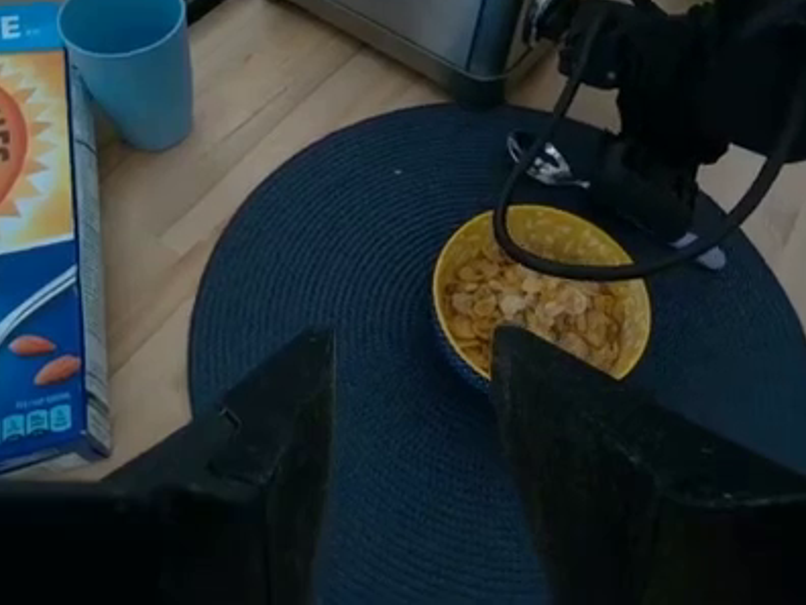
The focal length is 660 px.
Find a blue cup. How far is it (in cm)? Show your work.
Location: (125, 13)
Opposite edges: (74, 69), (187, 57)
Size in the image = sqrt((187 - 74)^2 + (69 - 57)^2) = 114 px
Actual size ≈ 7.0 cm
Distance = focal length * actual size / size in the image = 660 * 7.0 / 114 = 40.5 cm
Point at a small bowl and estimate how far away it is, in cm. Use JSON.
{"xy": [550, 231], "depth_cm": 40.2}
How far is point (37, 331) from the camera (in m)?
0.348
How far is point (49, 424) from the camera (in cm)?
32.4
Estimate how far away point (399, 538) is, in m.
0.348
